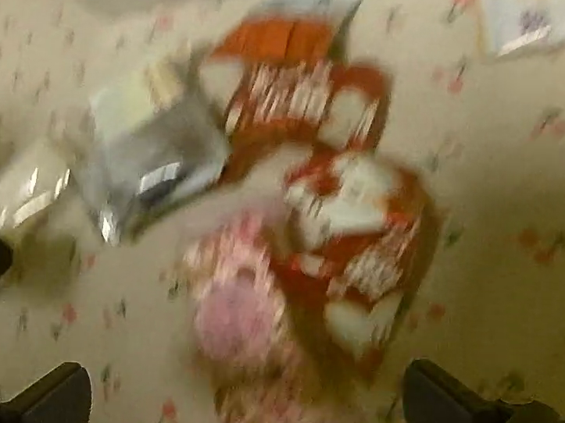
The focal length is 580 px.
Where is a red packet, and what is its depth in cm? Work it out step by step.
Location: (356, 207)
Edge pixels: (342, 354), (363, 152)
Size in pixels = sqrt((363 - 342)^2 + (354 - 152)^2) = 203 px
Actual size: about 6.5 cm
Distance from the camera = focal length * actual size / size in pixels = 580 * 6.5 / 203 = 18.6 cm
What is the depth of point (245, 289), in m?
0.187
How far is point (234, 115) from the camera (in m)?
0.221
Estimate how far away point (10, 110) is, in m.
0.336
